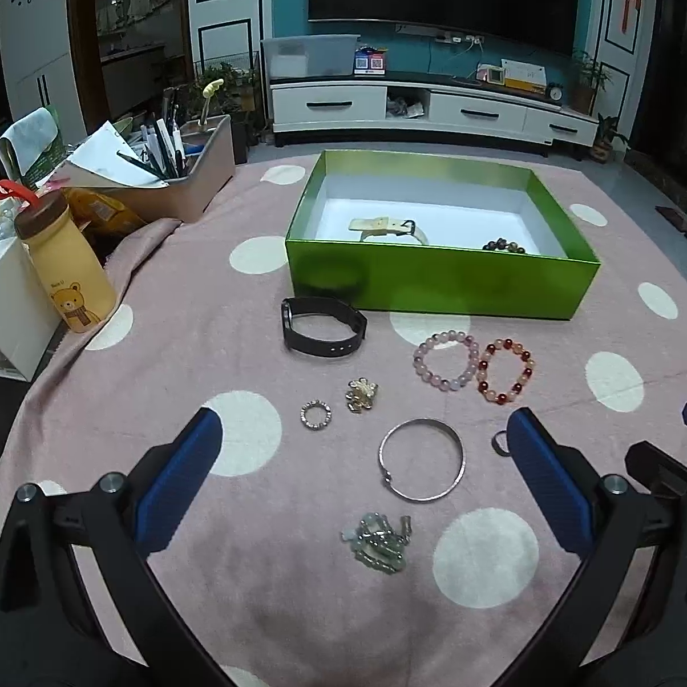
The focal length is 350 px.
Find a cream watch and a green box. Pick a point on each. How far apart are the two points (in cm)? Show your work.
Cream watch: at (370, 227), depth ≈ 30.8 cm
Green box: at (390, 274), depth ≈ 28.2 cm
Offset across the image ≈ 4.7 cm
Depth offset = 30.8 − 28.2 = 2.6 cm
Distance = √(offset across the image² + depth offset²) = √(4.7² + 2.6²) = 5.4 cm
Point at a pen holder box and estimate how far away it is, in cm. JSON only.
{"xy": [186, 196], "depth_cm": 39.4}
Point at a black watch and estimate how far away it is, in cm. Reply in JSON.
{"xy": [304, 304], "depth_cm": 29.9}
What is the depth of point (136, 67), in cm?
211.6
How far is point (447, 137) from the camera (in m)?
1.80
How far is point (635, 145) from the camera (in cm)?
199.0
